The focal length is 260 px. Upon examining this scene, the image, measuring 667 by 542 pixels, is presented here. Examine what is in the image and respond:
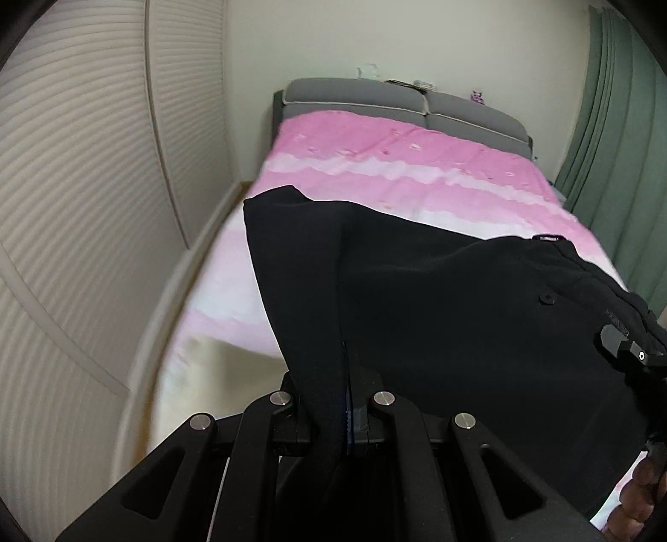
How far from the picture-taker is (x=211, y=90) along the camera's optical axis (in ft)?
4.136

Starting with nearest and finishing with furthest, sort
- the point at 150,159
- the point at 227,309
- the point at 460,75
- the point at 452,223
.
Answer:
the point at 227,309 → the point at 452,223 → the point at 150,159 → the point at 460,75

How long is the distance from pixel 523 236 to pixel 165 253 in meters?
1.590

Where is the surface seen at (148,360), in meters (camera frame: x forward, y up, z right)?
(0.942, -0.405, -0.863)

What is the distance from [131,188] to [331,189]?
33.17 inches

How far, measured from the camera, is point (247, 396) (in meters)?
0.347

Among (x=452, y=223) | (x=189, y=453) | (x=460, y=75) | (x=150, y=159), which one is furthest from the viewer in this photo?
(x=460, y=75)

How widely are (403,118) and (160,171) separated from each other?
1.409 metres

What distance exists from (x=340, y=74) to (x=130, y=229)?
161.4cm

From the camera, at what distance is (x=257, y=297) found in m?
0.513

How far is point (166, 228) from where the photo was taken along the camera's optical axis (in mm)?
1143

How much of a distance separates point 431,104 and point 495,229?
1.190m

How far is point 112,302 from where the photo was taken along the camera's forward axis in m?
0.748

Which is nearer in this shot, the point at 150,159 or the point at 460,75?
the point at 150,159

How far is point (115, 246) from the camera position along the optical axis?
76.0cm

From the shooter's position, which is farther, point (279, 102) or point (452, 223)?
point (279, 102)

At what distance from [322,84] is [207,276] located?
1.467m

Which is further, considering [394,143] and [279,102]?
[279,102]

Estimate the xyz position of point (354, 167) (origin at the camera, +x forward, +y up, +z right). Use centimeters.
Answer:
(95.8, 39.9, 8.0)

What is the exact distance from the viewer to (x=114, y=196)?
2.361 feet

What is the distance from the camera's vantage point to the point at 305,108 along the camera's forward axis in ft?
4.482

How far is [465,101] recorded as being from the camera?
55.05 inches

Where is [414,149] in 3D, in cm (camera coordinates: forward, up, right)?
(108.8, 56.6, 37.5)
